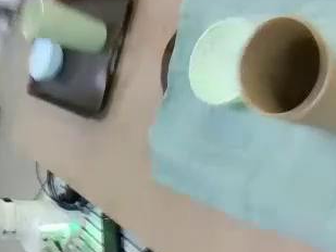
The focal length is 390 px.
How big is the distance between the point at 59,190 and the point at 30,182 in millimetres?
2035

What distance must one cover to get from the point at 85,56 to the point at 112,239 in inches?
17.03

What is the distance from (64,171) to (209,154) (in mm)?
433

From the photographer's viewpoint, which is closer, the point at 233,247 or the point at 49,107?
the point at 233,247

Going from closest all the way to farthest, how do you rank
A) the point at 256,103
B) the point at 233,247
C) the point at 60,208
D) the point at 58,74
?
1. the point at 256,103
2. the point at 233,247
3. the point at 58,74
4. the point at 60,208

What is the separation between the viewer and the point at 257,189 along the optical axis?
472 millimetres

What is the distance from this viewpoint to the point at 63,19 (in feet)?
2.388

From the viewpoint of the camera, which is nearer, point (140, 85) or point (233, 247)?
point (233, 247)

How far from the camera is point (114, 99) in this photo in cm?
75.7

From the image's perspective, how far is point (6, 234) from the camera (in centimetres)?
94.2

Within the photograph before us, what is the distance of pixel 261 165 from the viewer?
481 millimetres

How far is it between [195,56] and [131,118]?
8.45 inches

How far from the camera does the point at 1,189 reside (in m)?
3.428

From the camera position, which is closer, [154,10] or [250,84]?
[250,84]

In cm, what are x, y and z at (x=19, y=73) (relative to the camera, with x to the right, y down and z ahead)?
(-139.3, -53.2, 355.0)

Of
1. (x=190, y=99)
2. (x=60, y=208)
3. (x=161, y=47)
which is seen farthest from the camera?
(x=60, y=208)

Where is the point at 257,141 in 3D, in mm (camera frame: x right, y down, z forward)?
(114, 18, 498)

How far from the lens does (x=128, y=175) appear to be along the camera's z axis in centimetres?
68.5

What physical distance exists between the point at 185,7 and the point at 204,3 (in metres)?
0.032

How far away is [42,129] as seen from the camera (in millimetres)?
969

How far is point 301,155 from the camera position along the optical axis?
0.448 m

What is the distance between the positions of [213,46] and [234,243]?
26.3cm

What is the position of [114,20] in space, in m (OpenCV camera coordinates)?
(-0.104, -0.221, 0.792)
